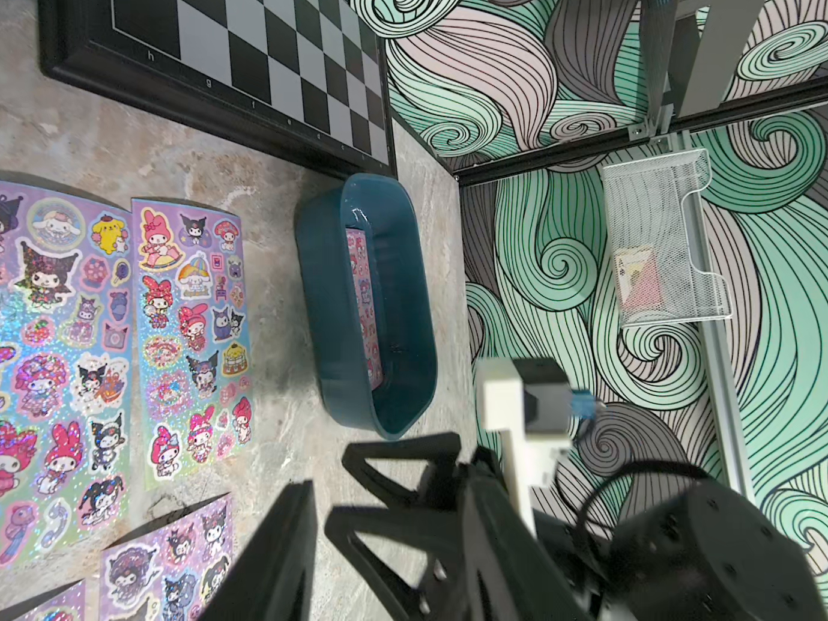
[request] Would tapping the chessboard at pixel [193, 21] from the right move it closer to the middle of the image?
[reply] No
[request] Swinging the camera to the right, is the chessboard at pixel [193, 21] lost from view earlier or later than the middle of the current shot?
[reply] Earlier
